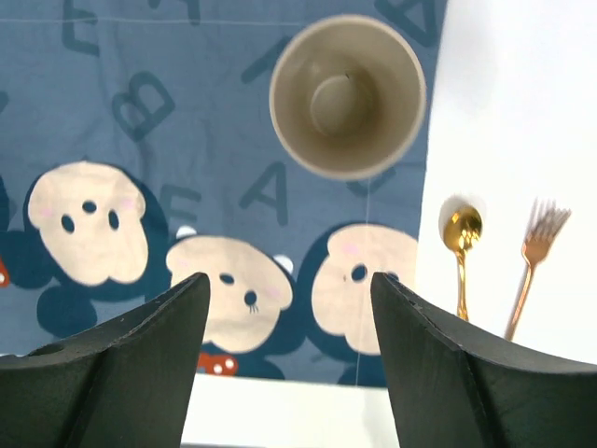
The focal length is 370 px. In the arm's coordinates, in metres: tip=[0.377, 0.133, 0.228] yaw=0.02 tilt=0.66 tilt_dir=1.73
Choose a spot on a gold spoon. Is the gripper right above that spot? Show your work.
Gold spoon: at (463, 229)
Where the gripper would land: (314, 200)
Offset right in the picture ≈ 0.136 m
Offset up in the picture ≈ -0.020 m
Picture right, in the arm's axes = (cos(yaw), sin(yaw)) = (cos(0.02), sin(0.02)) = (1.000, 0.020)
Picture up, in the arm's axes = (-sin(yaw), cos(yaw)) = (-0.020, 1.000)
Move = offset right × picture right + offset up × picture up = 0.136 × (1.000, 0.020) + (-0.020) × (-0.020, 1.000) = (0.136, -0.017) m
New position = tip + move = (0.377, 0.133) + (0.136, -0.017) = (0.513, 0.116) m
Length of the move = √(0.136² + (-0.017)²) = 0.137 m
Lined up (within 0.02 m)? 0.137 ≥ 0.02, so no
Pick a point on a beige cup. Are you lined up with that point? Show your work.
Beige cup: at (347, 89)
Where the gripper would land: (314, 200)
Offset right in the picture ≈ 0.028 m
Offset up in the picture ≈ 0.100 m
Picture right, in the arm's axes = (cos(yaw), sin(yaw)) = (cos(0.02), sin(0.02)) = (1.000, 0.020)
Picture up, in the arm's axes = (-sin(yaw), cos(yaw)) = (-0.020, 1.000)
Move = offset right × picture right + offset up × picture up = 0.028 × (1.000, 0.020) + 0.100 × (-0.020, 1.000) = (0.026, 0.101) m
New position = tip + move = (0.377, 0.133) + (0.026, 0.101) = (0.403, 0.234) m
Length of the move = √(0.026² + 0.101²) = 0.104 m
Lined up (within 0.02 m)? 0.104 ≥ 0.02, so no
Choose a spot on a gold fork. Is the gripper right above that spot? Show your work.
Gold fork: at (548, 219)
Where the gripper would land: (314, 200)
Offset right in the picture ≈ 0.219 m
Offset up in the picture ≈ -0.012 m
Picture right, in the arm's axes = (cos(yaw), sin(yaw)) = (cos(0.02), sin(0.02)) = (1.000, 0.020)
Picture up, in the arm's axes = (-sin(yaw), cos(yaw)) = (-0.020, 1.000)
Move = offset right × picture right + offset up × picture up = 0.219 × (1.000, 0.020) + (-0.012) × (-0.020, 1.000) = (0.219, -0.008) m
New position = tip + move = (0.377, 0.133) + (0.219, -0.008) = (0.596, 0.125) m
Length of the move = √(0.219² + (-0.008)²) = 0.219 m
Lined up (within 0.02 m)? 0.219 ≥ 0.02, so no
